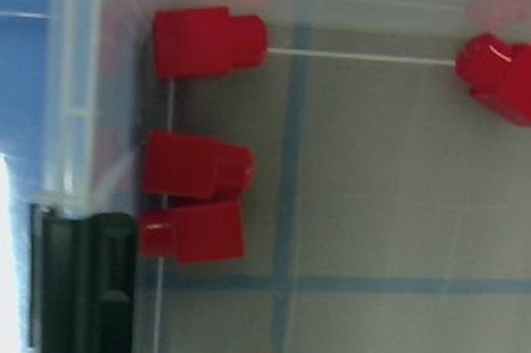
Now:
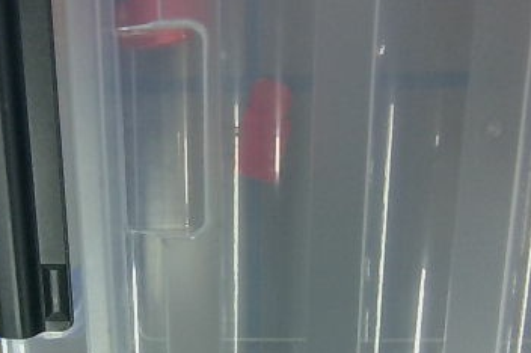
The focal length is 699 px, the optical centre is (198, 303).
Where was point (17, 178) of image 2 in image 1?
out of view
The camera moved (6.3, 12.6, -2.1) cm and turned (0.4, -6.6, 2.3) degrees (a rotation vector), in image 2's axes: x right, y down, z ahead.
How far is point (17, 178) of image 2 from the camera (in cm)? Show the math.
In image 1: out of view, so can't triangulate
Depth by eye ~ 27.3 cm
